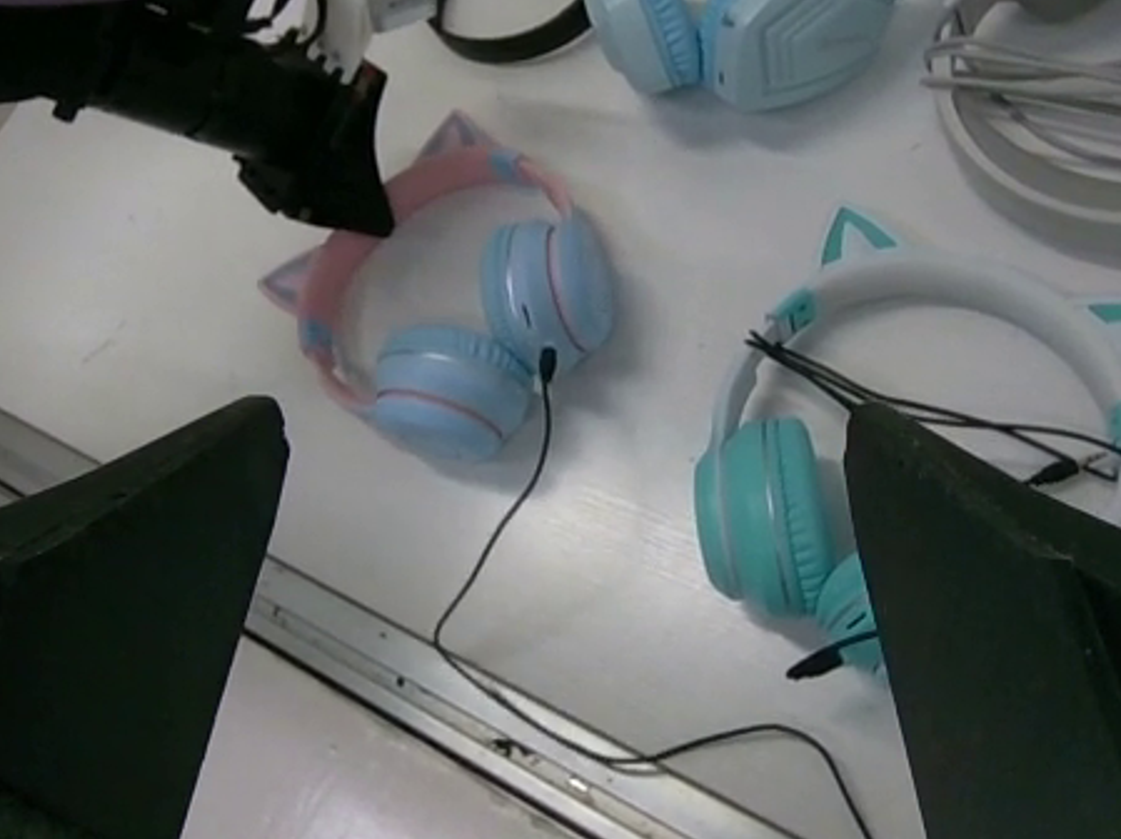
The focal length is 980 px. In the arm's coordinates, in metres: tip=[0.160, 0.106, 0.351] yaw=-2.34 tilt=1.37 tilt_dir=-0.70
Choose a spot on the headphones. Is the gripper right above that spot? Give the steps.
Headphones: at (790, 23)
Spot straight below the gripper: (832, 658)
Error right in the picture: about 0.013 m (measured in the arm's xy plane; from this camera angle, the point appears left of the landing spot)
Error up in the picture: about 0.308 m
Picture right, in the arm's axes = (cos(yaw), sin(yaw)) = (cos(-2.34), sin(-2.34)) = (-0.696, -0.718)
Picture up, in the arm's axes = (-sin(yaw), cos(yaw)) = (0.718, -0.696)
Move = error right * picture right + error up * picture up = 0.013 * (-0.696, -0.718) + 0.308 * (0.718, -0.696) = (0.212, -0.224) m
Goal = tip + move = (0.160, 0.106) + (0.212, -0.224) = (0.372, -0.118) m
Length of the move = sqrt(0.212^2 + (-0.224)^2) = 0.308 m
Lined up (within 0.02 m)? 0.308 >= 0.02, so no
